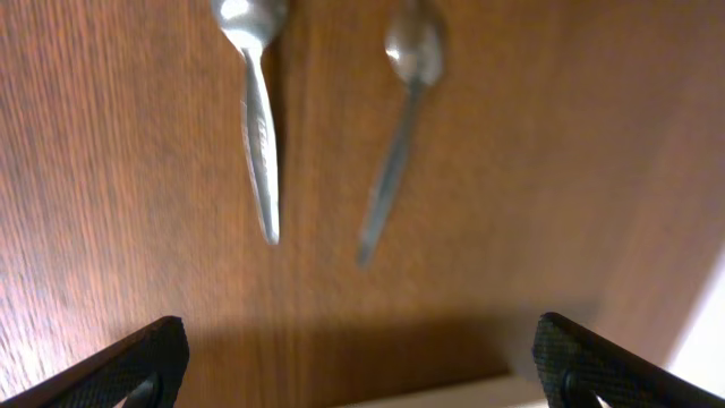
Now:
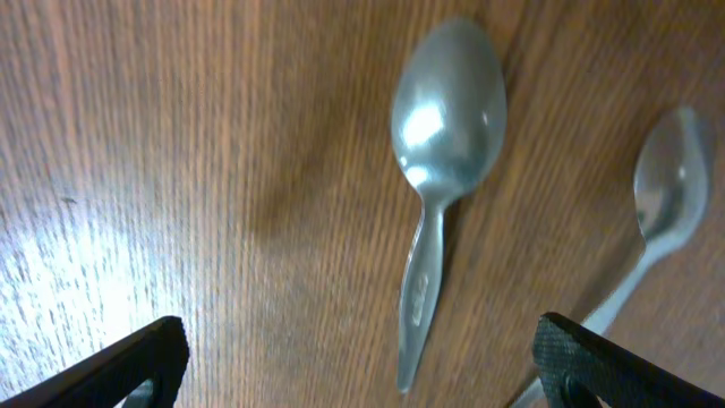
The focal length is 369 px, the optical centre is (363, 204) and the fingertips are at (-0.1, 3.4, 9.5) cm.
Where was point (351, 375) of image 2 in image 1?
[227, 231]
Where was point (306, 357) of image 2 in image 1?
[185, 218]
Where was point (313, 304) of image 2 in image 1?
[182, 166]
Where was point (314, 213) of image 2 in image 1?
[168, 80]
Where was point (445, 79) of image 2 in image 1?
out of view
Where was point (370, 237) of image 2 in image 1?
[218, 102]
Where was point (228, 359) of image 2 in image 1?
[115, 226]
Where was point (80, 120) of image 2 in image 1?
out of view
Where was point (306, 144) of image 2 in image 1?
[150, 20]
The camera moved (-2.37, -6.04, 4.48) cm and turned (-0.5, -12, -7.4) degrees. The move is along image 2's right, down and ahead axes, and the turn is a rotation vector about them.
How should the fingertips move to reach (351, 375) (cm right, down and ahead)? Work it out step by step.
Same point in image 1: (227, 231)
Lens distortion: small
Without the rotation = (227, 231) rotated by (0.5, 12, 7.4) degrees = (307, 214)
Parallax in y = 214 - 375 = -161 px
Pixels from centre = 214 - 204 = 10 px
Depth = (focal length × move down - pixels from centre × move ahead) / parallax = (369 × (-6.04) - 10 × 4.48) / (-161) = (-2228.76 - 44.8) / (-161) = -2273.56 / (-161) = 14.1 cm
Right of the camera = (x - centre x) × depth / focal length = (351 - 363) × 14.1 / 369 = -0.5 cm
Down from the camera = (y - centre y) × depth / focal length = (375 - 204) × 14.1 / 369 = 6.5 cm
From the fingertips = (right, down, depth) - fingertips = (-0.5, 6.5, 14.1) - (-0.1, 3.4, 9.5) = (-0.4, 3.1, 4.6) cm
Between the fingers? no
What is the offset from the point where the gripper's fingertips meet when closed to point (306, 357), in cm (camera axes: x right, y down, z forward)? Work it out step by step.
Same point in image 1: (185, 218)
Lens distortion: small
Without the rotation = (185, 218) rotated by (0.5, 12, 7.4) degrees = (272, 197)
Parallax in y = 197 - 357 = -160 px
Pixels from centre = 197 - 204 = -7 px
Depth = (focal length × move down - pixels from centre × move ahead) / parallax = (369 × (-6.04) - (-7) × 4.48) / (-160) = (-2228.76 - (-31.36)) / (-160) = -2197.4 / (-160) = 13.7 cm
Right of the camera = (x - centre x) × depth / focal length = (306 - 363) × 13.7 / 369 = -2.1 cm
Down from the camera = (y - centre y) × depth / focal length = (357 - 204) × 13.7 / 369 = 5.7 cm
From the fingertips = (right, down, depth) - fingertips = (-2.1, 5.7, 13.7) - (-0.1, 3.4, 9.5) = (-2.0, 2.3, 4.2) cm
Between the fingers? no
